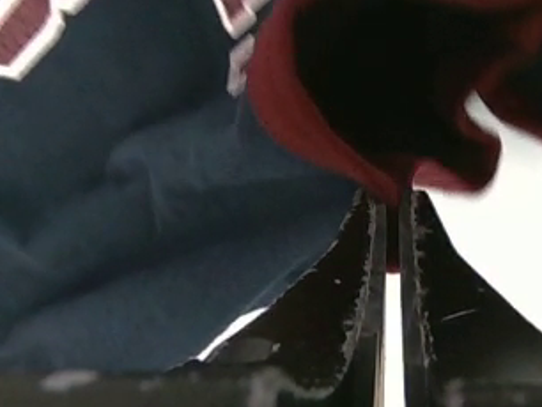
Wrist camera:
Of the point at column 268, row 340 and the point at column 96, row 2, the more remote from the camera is the point at column 96, row 2.
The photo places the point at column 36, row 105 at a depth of 12 in.
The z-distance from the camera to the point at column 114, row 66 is 10 in.
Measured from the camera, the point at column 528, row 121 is 7 in away.
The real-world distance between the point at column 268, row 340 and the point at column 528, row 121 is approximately 6 in.
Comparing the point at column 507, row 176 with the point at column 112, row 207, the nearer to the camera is the point at column 507, row 176.
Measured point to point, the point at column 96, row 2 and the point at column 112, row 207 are 3 in apart.
